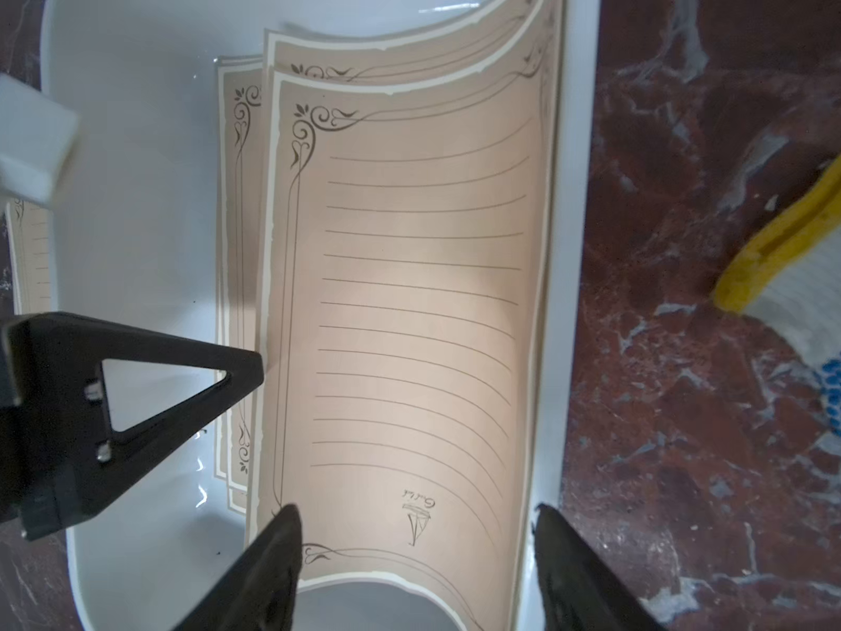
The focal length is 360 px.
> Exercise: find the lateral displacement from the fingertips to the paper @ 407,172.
Looks like 0.6 centimeters to the left.
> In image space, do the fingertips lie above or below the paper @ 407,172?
In the photo, the fingertips are below the paper @ 407,172.
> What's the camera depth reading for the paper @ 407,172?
Its depth is about 17.8 centimeters.
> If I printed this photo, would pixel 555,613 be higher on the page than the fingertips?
No.
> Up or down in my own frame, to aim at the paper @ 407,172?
I'd say up.
